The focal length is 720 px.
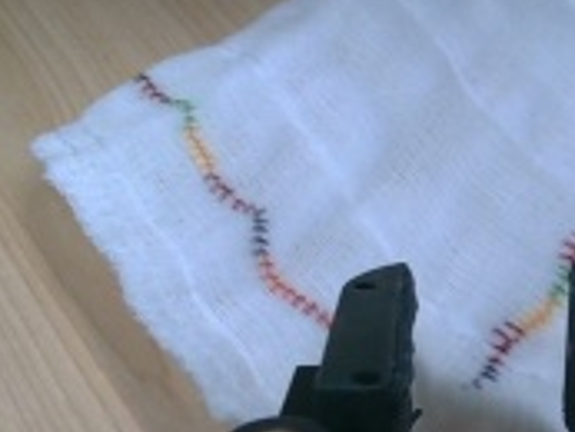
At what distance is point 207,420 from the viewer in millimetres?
148

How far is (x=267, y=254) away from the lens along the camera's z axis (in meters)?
0.166

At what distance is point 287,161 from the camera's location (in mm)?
177

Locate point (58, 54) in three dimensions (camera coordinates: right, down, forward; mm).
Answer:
(-58, -41, 206)

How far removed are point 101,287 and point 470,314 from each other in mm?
80

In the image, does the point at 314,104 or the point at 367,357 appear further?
the point at 314,104

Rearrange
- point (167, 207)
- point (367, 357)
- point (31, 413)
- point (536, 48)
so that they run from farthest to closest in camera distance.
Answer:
1. point (536, 48)
2. point (167, 207)
3. point (31, 413)
4. point (367, 357)

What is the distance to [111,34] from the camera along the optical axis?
8.24 inches

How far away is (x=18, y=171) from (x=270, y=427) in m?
0.132

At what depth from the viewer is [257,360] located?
152mm

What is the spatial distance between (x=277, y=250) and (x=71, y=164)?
0.052 metres

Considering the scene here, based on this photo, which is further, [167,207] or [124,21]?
[124,21]

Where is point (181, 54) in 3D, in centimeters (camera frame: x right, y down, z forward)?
(-2.7, -4.2, 20.4)

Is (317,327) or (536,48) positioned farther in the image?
(536,48)

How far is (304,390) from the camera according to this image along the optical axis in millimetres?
86

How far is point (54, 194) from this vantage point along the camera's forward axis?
0.592 feet

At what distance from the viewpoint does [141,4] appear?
215 millimetres

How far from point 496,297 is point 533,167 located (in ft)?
0.130

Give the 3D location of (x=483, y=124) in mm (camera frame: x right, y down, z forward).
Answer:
(51, -24, 182)

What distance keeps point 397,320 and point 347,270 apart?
2.92 inches

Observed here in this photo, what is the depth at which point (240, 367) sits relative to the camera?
0.152 m

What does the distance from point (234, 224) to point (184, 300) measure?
0.021 metres

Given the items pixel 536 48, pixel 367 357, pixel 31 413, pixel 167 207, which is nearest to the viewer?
pixel 367 357
